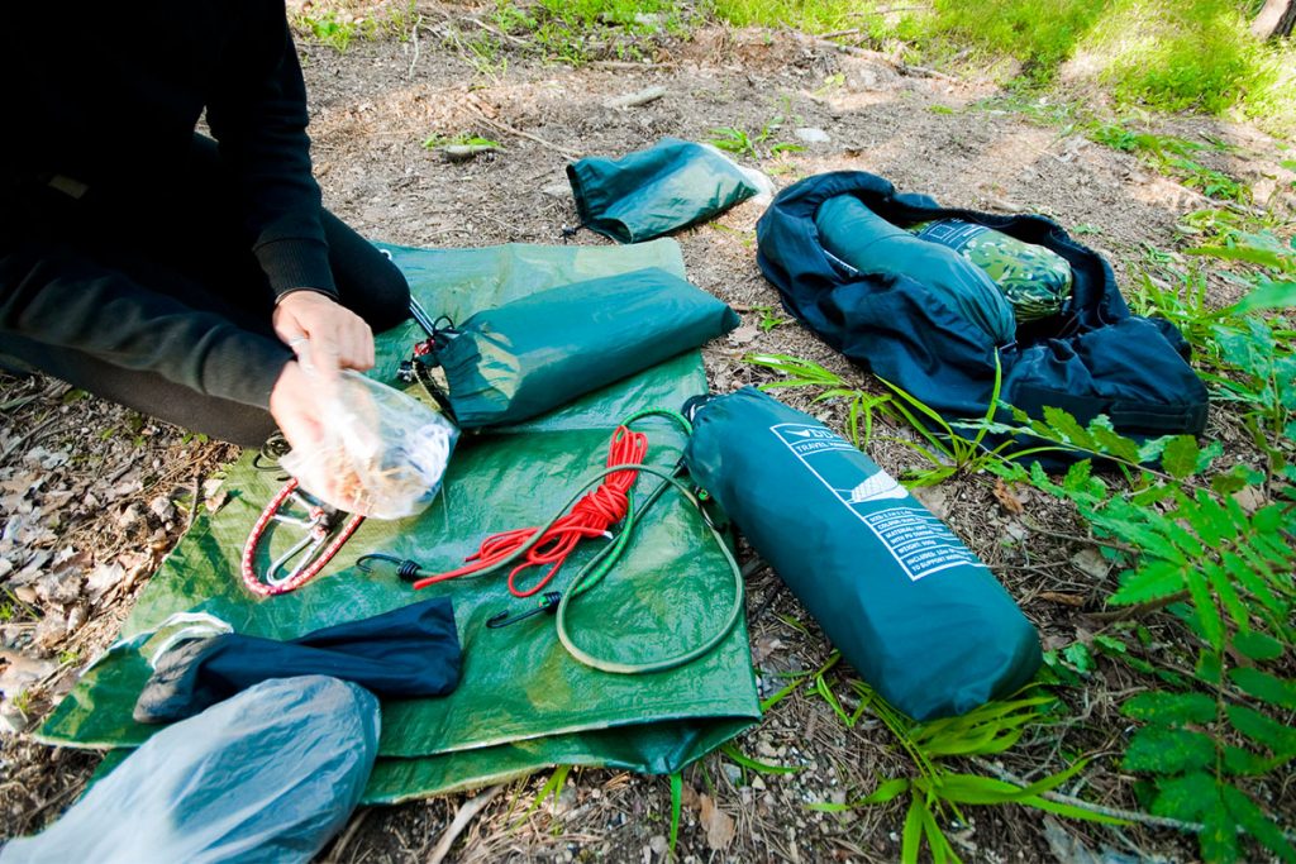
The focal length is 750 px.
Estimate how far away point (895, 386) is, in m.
1.09
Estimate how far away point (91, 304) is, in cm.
72.8
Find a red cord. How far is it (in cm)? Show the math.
Position in the image: (563, 528)
Edge pixels: (417, 587), (647, 452)
Span in pixels = sqrt((647 - 417)^2 + (587 - 452)^2) = 267 px
True span: about 32.0 cm
Distance from the camera = focal length * true span / span in pixels = 750 * 32.0 / 267 = 89.9 cm
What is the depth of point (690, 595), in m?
0.84
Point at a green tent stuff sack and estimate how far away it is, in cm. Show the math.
Position in the image: (863, 558)
Edge pixels: (695, 400), (1009, 693)
Span in pixels = sqrt((1009 - 695)^2 + (693 - 400)^2) = 429 px
True span: about 42.6 cm
Distance from the camera = focal length * true span / span in pixels = 750 * 42.6 / 429 = 74.5 cm
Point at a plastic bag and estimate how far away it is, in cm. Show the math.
Position in the image: (375, 450)
Edge pixels: (284, 456), (451, 450)
Span in pixels = sqrt((451 - 284)^2 + (456 - 450)^2) = 167 px
True span: about 17.4 cm
Distance from the camera = focal length * true span / span in pixels = 750 * 17.4 / 167 = 78.1 cm
